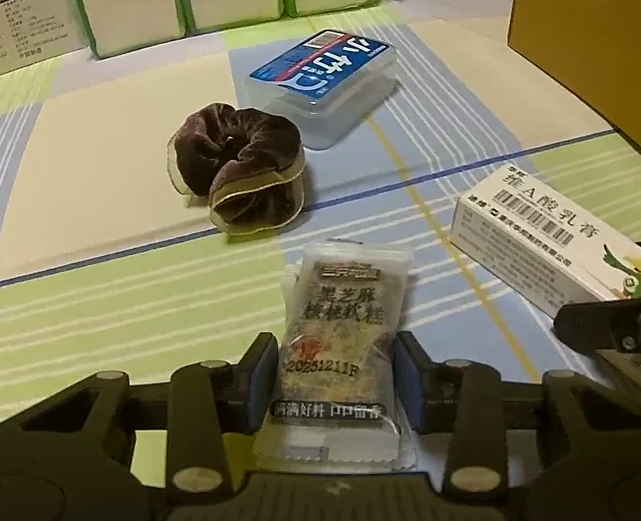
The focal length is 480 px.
Depth estimate for the spot at <285, 184>, please. I need it in inches. Reply in plain English.
Depth: 8.2 in.

Depth estimate for the spot at <137, 288>, please. I need it in inches. Reply in plain English.
Depth: 7.8 in.

Depth estimate for the spot at <526, 162>, please. I need it in inches. Reply in plain English.
Depth: 9.5 in.

Depth estimate for the spot at <314, 332>, please. I need it in inches. Reply in plain English.
Depth: 5.9 in.

Depth estimate for the spot at <425, 186>, please. I need it in inches. Reply in plain English.
Depth: 9.1 in.

